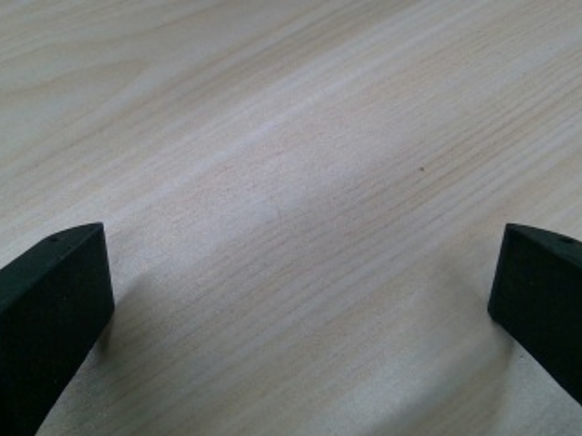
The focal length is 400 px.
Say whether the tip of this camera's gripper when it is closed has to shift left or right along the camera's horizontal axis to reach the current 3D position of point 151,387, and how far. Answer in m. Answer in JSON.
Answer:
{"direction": "left", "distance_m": 0.045}

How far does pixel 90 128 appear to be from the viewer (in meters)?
0.159

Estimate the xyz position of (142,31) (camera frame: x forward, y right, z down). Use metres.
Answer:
(0.183, -0.071, -0.089)

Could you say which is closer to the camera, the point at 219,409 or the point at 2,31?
the point at 219,409

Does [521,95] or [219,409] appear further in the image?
[521,95]

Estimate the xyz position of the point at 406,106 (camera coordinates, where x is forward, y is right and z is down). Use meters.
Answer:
(0.173, 0.049, -0.048)

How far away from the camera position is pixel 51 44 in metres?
0.180

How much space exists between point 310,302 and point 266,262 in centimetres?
2.0

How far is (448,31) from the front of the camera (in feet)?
0.635

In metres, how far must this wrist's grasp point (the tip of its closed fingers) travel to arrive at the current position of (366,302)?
0.040

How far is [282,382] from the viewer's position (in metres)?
0.124

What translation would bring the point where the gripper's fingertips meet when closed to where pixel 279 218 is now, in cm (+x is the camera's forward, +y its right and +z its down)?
(3.3, -0.6, -0.7)

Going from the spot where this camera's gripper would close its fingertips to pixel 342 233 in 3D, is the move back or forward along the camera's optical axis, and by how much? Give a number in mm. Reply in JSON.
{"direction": "forward", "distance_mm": 33}

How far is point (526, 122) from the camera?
175mm

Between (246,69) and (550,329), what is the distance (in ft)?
0.481

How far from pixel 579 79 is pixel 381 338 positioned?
0.502 feet

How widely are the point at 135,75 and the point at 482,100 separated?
154 mm

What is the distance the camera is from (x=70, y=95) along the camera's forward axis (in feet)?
0.544

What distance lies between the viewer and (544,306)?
8.7cm

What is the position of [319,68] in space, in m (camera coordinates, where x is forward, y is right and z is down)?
(0.178, 0.012, -0.067)

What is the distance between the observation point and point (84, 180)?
0.149 m

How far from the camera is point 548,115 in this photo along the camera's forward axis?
0.177 meters

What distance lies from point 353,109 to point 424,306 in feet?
0.278

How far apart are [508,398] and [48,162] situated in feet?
0.604

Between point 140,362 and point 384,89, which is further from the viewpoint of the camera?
point 384,89
